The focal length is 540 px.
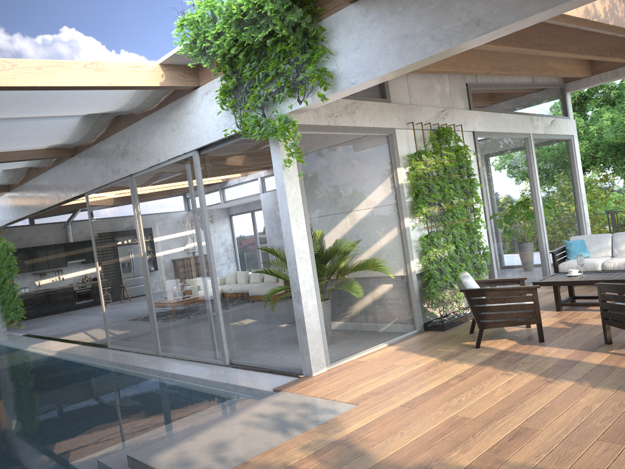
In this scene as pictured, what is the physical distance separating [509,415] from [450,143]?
15.1ft

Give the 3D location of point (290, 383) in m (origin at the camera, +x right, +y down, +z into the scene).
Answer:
(-0.23, 1.51, 5.49)

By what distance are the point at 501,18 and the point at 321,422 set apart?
10.7ft

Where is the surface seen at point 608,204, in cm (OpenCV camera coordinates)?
(1525, -155, 2786)

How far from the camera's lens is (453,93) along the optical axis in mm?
8106

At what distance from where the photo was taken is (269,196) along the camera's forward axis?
5.95 metres

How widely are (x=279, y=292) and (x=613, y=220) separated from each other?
36.5ft

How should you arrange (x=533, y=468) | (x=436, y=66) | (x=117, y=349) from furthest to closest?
1. (x=117, y=349)
2. (x=436, y=66)
3. (x=533, y=468)

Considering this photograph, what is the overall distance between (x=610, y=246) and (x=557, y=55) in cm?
318

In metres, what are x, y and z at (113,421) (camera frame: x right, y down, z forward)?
(-1.98, 1.85, 5.38)

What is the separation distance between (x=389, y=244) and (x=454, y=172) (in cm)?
156

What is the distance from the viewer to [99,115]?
8.03m

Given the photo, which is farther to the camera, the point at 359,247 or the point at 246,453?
the point at 359,247

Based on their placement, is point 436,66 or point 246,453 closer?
point 246,453

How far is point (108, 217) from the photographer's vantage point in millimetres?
8848

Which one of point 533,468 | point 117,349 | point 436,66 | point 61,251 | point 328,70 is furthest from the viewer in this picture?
point 61,251

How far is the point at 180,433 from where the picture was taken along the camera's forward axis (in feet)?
14.7

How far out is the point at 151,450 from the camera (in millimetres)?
4189

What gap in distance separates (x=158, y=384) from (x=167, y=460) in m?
2.79

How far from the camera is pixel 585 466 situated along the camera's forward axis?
117 inches

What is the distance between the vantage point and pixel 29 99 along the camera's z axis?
6.05 metres

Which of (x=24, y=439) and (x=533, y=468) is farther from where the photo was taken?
(x=24, y=439)

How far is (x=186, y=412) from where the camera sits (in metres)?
5.32
